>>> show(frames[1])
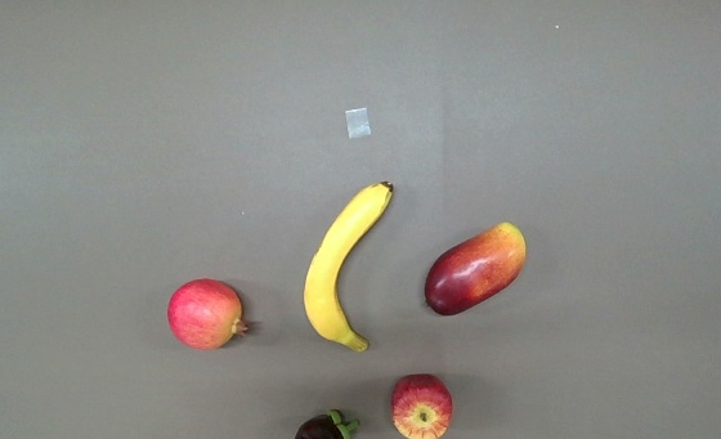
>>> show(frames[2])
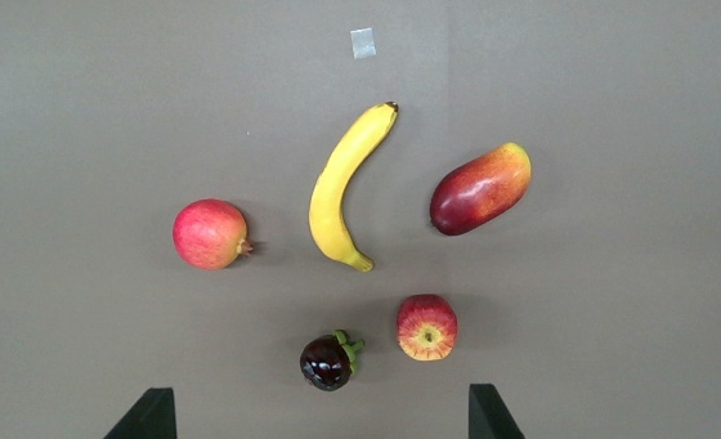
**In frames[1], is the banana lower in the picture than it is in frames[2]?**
yes

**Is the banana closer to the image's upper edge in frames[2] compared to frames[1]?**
yes

